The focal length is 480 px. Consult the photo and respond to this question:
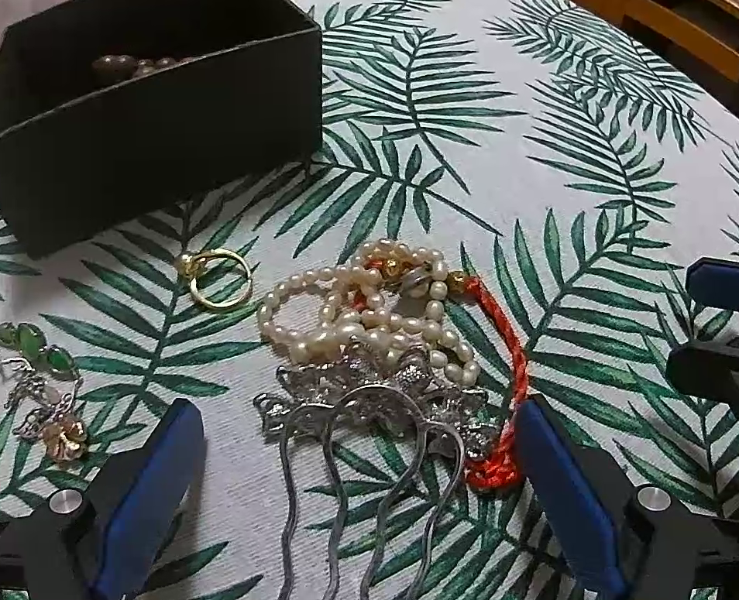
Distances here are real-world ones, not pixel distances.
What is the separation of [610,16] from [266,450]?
1344 millimetres

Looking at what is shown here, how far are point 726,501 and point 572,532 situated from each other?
0.290 feet

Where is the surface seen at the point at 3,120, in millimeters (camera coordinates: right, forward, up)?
(-148, 140, 71)

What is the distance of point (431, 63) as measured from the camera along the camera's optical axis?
0.24 metres

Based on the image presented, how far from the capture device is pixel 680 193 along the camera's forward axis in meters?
0.19

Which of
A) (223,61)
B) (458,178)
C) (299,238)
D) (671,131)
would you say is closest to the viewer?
(223,61)

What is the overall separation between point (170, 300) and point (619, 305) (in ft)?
0.50

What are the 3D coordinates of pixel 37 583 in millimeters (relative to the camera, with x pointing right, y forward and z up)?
(-49, 49, -43)

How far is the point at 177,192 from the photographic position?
6.45 inches

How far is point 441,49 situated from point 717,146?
181mm

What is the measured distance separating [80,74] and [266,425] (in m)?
0.21

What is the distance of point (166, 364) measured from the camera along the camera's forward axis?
132 millimetres

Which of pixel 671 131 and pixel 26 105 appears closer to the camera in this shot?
pixel 26 105

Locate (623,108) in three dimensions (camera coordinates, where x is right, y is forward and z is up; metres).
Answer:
(0.147, 0.230, 0.108)

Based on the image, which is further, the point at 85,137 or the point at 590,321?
the point at 590,321

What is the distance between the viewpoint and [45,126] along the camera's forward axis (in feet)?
0.37

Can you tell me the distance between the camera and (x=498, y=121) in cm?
20.8

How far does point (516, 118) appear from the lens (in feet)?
0.69

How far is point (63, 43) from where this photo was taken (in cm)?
18.2

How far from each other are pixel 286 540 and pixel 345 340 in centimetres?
5.5

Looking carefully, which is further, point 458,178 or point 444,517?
point 458,178

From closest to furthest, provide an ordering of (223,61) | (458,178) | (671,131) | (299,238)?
(223,61), (299,238), (458,178), (671,131)

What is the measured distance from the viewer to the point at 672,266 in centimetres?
16.5
